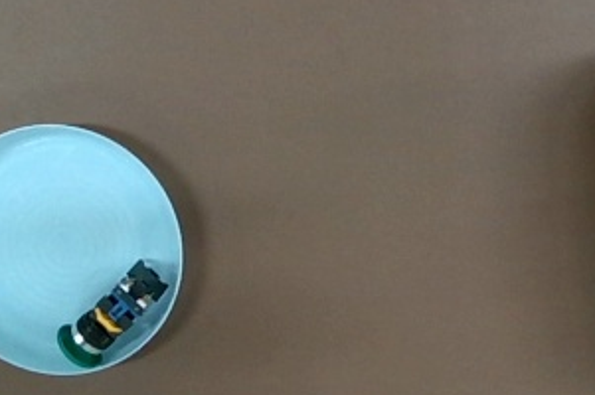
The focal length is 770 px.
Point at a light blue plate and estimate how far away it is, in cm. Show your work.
Pixel: (52, 208)
Endpoints: (57, 125), (57, 374)
Size in pixels = 374 − 125 = 249 px
Physical size ≈ 18.2 cm
Distance = focal length × physical size / size in pixels = 770 × 18.2 / 249 = 56.3 cm
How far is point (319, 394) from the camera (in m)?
0.568
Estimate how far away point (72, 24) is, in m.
0.550
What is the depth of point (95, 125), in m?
0.557
